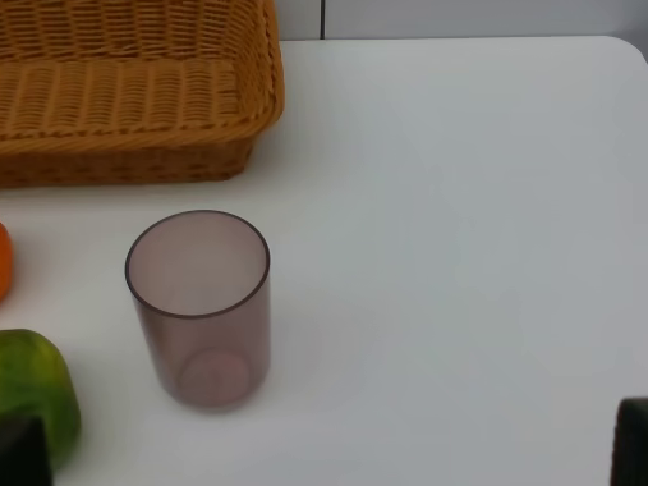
Sweeping your eyes across this photo in one direction, from which side, left or right, should you start so that the translucent purple cup is seen before the green citrus fruit seen at (12, 371)?
Right
If the photo were flipped upside down, which of the green citrus fruit seen at (12, 371) or the translucent purple cup would end up nearer the bottom edge?
The translucent purple cup
If you stood in front of the camera looking at it, would the green citrus fruit seen at (12, 371) be on your right?
Yes
Seen from the camera, would moving rightward make the gripper's sideways miss of the translucent purple cup worse?
Yes
